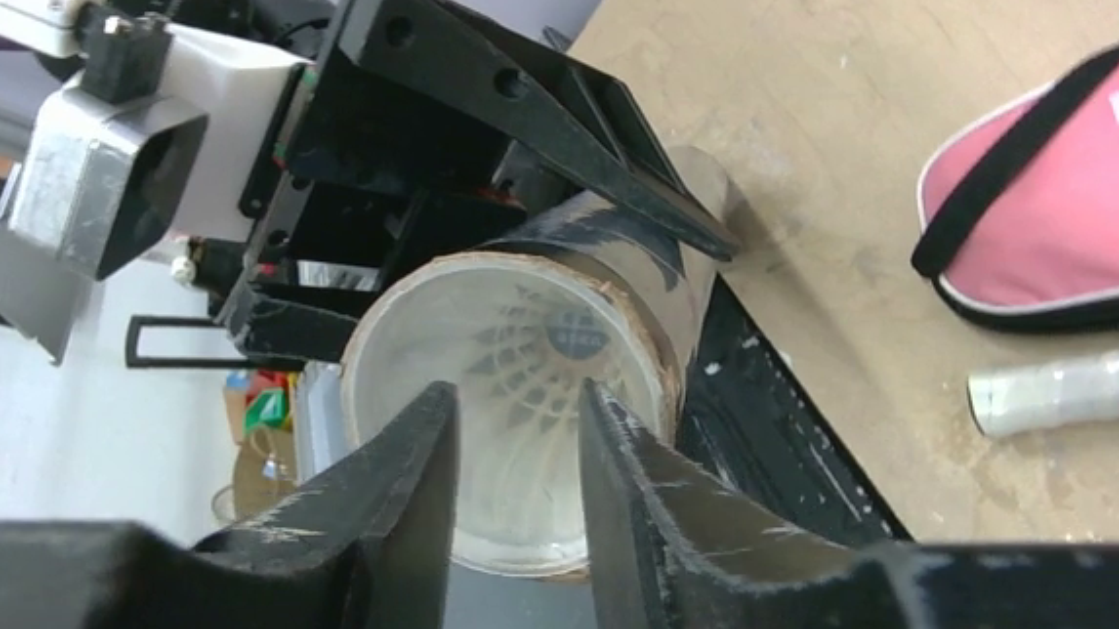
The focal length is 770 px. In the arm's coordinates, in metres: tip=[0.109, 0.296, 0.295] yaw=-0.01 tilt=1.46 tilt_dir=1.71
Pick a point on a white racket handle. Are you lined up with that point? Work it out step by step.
White racket handle: at (1086, 389)
Spot straight below the gripper: (1087, 564)
Gap right in the picture ≈ 0.026 m
Gap up in the picture ≈ 0.059 m
Picture right, in the arm's axes = (cos(yaw), sin(yaw)) = (cos(-0.01), sin(-0.01)) = (1.000, -0.010)
Picture up, in the arm's axes = (-sin(yaw), cos(yaw)) = (0.010, 1.000)
Move = gap right * picture right + gap up * picture up = 0.026 * (1.000, -0.010) + 0.059 * (0.010, 1.000) = (0.027, 0.059) m
Goal = tip + move = (0.109, 0.296) + (0.027, 0.059) = (0.136, 0.355) m
Distance to move = sqrt(0.027^2 + 0.059^2) = 0.065 m
Lined up (within 0.02 m)? 0.065 >= 0.02, so no
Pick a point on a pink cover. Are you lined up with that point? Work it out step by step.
Pink cover: at (1051, 245)
Spot straight below the gripper: (1087, 564)
Gap right in the picture ≈ 0.035 m (measured parallel to the ground, though from here the point appears left of the landing spot)
Gap up in the picture ≈ 0.120 m
Picture right, in the arm's axes = (cos(yaw), sin(yaw)) = (cos(-0.01), sin(-0.01)) = (1.000, -0.010)
Picture up, in the arm's axes = (-sin(yaw), cos(yaw)) = (0.010, 1.000)
Move = gap right * picture right + gap up * picture up = 0.035 * (1.000, -0.010) + 0.120 * (0.010, 1.000) = (0.036, 0.120) m
Goal = tip + move = (0.109, 0.296) + (0.036, 0.120) = (0.145, 0.416) m
Distance to move = sqrt(0.036^2 + 0.120^2) = 0.125 m
Lined up (within 0.02 m)? 0.125 >= 0.02, so no
